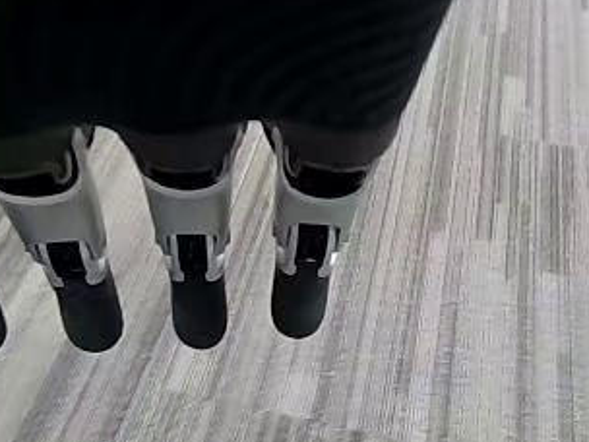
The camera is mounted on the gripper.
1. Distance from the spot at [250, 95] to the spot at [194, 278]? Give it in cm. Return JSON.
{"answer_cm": 9.5}
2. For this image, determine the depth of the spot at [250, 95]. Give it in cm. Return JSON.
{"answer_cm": 6.0}
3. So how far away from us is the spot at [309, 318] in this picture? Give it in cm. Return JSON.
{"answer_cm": 14.8}
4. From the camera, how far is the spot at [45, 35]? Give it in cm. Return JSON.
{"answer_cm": 5.1}
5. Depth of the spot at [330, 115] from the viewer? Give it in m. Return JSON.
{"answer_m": 0.066}
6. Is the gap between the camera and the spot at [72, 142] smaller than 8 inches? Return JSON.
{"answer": true}
